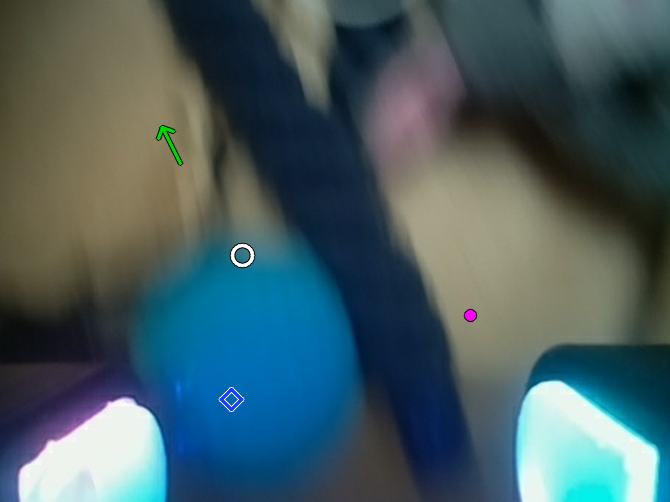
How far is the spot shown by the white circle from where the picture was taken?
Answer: 8 centimeters
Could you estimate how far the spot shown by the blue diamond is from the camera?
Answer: 8 centimeters
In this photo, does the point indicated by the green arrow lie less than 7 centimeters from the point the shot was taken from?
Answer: no
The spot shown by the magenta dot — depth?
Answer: 12 centimeters
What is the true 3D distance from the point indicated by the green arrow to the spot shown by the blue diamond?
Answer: 6 centimeters
